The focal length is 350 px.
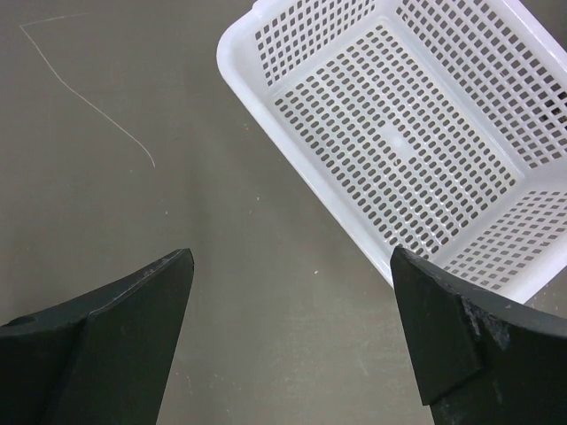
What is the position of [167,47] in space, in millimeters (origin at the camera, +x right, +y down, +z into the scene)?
(-146, -202, 418)

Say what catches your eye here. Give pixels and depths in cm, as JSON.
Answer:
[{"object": "basket", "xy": [399, 142], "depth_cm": 40.6}]

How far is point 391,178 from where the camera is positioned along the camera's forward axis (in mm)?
406

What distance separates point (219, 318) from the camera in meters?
0.383

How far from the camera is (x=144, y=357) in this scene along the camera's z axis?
0.337ft

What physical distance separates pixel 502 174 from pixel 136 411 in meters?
0.442

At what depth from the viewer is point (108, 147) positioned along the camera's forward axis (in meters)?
0.401

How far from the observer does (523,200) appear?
385 millimetres

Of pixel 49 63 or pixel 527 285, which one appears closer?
pixel 527 285

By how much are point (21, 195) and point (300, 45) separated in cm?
36.1

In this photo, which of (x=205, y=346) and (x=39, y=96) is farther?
(x=39, y=96)

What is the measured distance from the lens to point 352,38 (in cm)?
41.9

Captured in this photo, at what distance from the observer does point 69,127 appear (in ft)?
1.319

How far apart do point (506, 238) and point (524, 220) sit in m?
0.028

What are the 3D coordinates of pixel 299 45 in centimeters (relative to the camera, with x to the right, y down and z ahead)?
(1.2, -18.8, 38.7)

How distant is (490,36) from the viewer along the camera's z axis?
0.351 meters

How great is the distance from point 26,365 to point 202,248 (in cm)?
33.7

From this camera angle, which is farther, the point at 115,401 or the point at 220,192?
the point at 220,192
